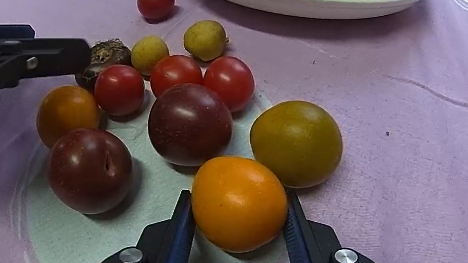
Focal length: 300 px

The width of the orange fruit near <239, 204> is 3.5 cm.
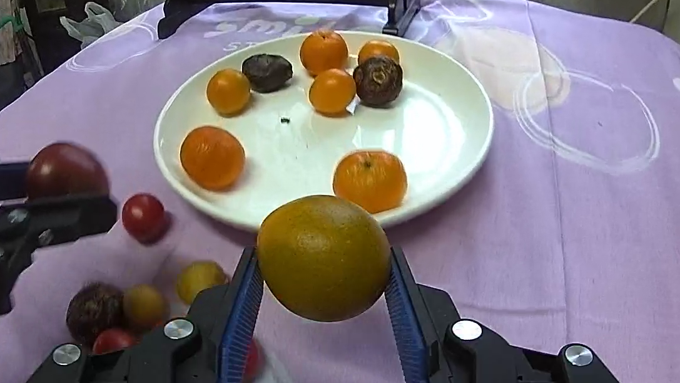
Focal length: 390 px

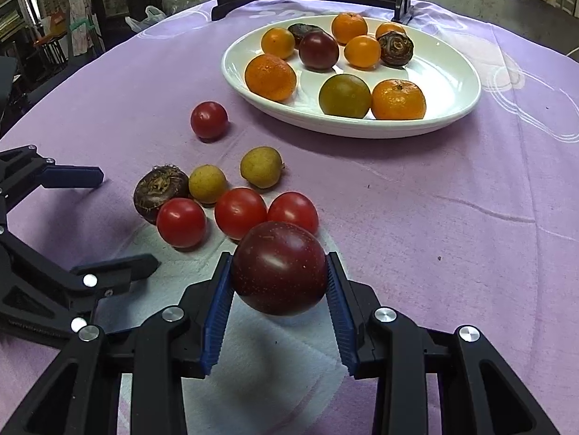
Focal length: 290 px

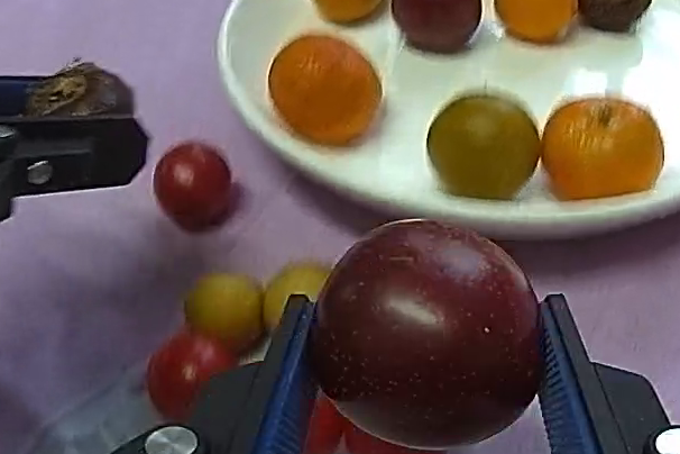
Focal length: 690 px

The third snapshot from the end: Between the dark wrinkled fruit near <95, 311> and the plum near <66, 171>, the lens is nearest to the plum.
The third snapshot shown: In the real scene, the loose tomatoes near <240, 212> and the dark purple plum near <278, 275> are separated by 5.9 cm, point to point.
